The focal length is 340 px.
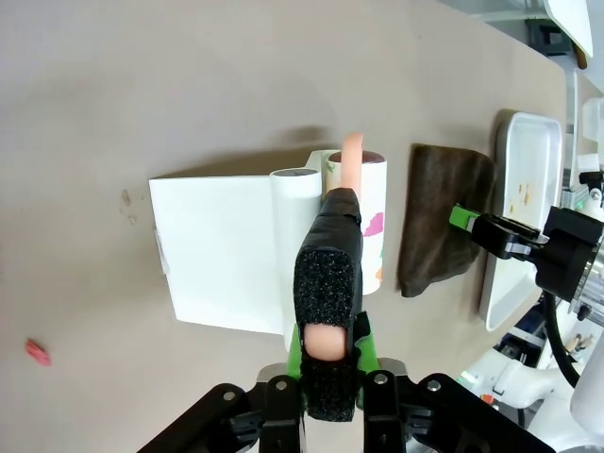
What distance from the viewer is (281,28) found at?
0.22 m

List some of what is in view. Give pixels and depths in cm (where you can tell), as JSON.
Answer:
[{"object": "white stand", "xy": [222, 251], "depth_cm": 20.1}, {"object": "lint roller", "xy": [363, 203]}]

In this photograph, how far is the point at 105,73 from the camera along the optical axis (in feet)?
0.55

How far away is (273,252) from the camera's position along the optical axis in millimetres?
191

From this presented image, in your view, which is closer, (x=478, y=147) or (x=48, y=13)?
(x=48, y=13)

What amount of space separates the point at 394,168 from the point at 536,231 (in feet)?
0.55

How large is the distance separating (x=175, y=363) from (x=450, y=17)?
450mm

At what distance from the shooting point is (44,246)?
0.565 feet

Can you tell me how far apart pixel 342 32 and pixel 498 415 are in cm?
27.8

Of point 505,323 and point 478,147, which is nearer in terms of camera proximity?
point 478,147

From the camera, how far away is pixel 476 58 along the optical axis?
35.8cm

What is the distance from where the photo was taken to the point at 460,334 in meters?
0.50

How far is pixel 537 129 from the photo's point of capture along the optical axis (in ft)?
1.66

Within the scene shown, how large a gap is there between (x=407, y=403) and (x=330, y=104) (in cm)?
23.0

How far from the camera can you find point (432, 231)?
1.167 ft

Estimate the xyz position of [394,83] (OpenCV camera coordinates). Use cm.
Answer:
(8.6, -13.8, 29.2)

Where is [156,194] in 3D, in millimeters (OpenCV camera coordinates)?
(-92, -23, 202)

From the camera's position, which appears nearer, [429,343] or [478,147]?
[478,147]
